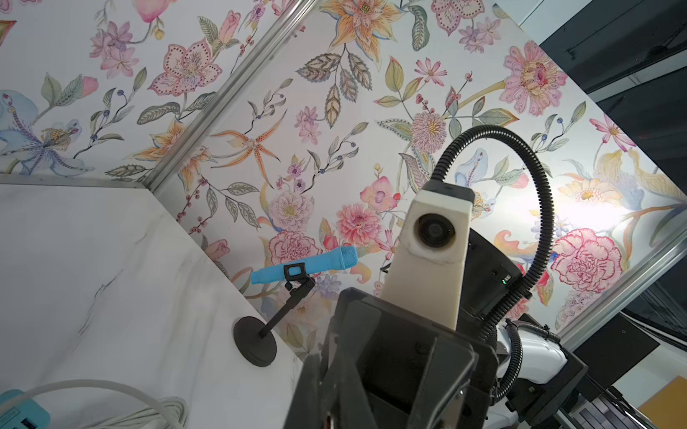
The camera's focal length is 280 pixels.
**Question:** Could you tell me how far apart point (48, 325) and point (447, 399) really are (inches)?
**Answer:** 18.4

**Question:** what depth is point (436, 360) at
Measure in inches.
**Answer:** 5.2

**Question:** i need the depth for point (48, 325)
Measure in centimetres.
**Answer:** 33.5

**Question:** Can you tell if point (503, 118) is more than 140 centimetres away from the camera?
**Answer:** No

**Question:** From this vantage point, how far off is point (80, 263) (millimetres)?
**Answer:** 424

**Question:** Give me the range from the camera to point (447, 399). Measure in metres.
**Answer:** 0.120

